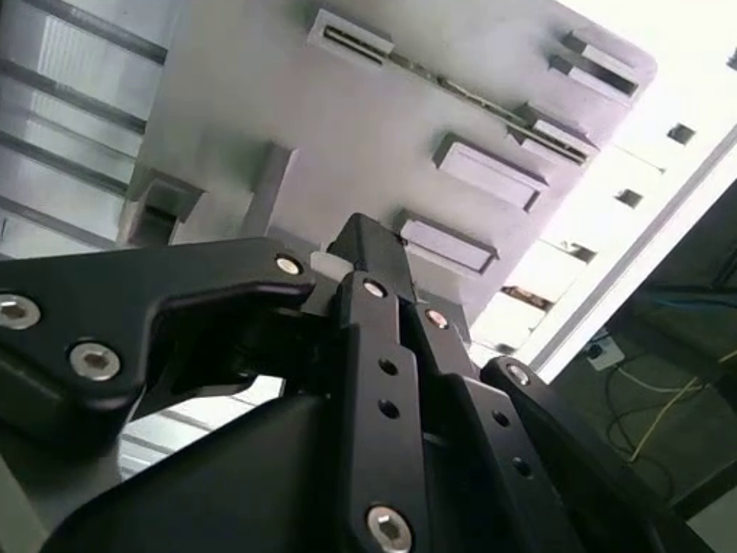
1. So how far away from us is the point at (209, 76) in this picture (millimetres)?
278 mm
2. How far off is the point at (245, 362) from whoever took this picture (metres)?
0.111 m
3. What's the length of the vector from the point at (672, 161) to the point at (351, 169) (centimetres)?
17.0 cm
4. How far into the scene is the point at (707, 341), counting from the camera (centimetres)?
138.9 cm
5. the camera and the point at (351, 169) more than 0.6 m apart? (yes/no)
No
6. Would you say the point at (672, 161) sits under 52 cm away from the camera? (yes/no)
Yes
